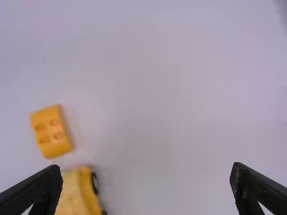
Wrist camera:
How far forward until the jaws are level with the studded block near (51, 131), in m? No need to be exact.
0.09
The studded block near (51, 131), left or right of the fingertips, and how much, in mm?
103 to the left
